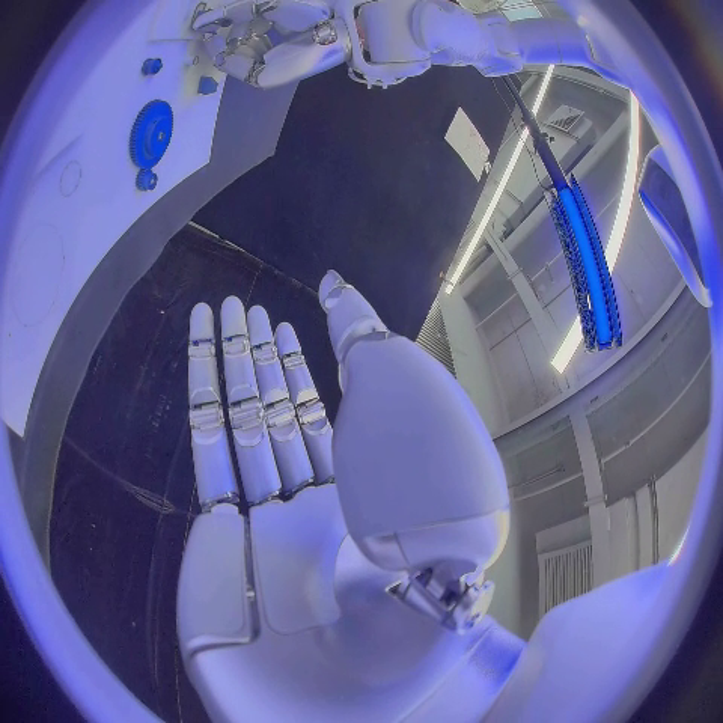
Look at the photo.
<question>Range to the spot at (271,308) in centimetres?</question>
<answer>84 centimeters</answer>
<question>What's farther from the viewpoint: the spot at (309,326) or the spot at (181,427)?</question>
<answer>The spot at (309,326)</answer>
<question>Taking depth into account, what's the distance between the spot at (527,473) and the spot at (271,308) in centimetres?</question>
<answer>261 centimeters</answer>
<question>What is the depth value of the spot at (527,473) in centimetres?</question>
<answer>158 centimeters</answer>
